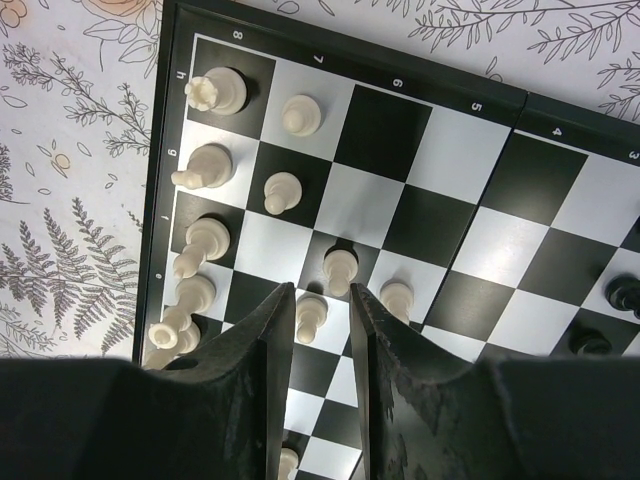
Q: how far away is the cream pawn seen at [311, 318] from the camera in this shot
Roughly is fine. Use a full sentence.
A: From where the picture was taken, the cream pawn seen at [311, 318] is about 18 centimeters away.
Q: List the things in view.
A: chessboard, cream chess pieces, black chess pieces, gripper fingers, plant-patterned surface
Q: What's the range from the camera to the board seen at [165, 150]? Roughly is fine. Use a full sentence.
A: The board seen at [165, 150] has a depth from the camera of 17 centimeters.
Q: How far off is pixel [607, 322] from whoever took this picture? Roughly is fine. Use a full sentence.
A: From where the picture was taken, pixel [607, 322] is about 18 centimeters away.
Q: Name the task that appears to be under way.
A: moving chess pieces
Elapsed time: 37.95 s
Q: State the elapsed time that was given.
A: 37.95 s
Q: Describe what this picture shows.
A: A dark two-fingered gripper is held over a black and white chessboard with cream and black pieces, on a surface patterned with plants.
